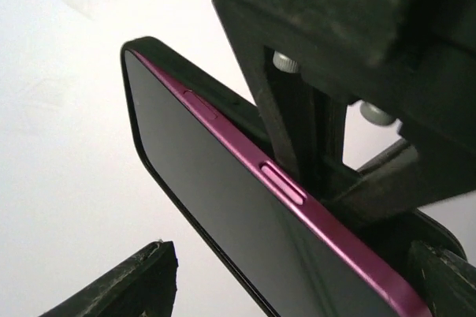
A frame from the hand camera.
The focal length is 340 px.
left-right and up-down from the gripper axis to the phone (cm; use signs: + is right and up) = (+0.8, -0.9)
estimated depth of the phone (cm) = 9.8
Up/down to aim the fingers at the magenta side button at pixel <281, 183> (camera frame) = up
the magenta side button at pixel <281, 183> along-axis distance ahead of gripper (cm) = 0.8
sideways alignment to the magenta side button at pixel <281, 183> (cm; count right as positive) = -0.3
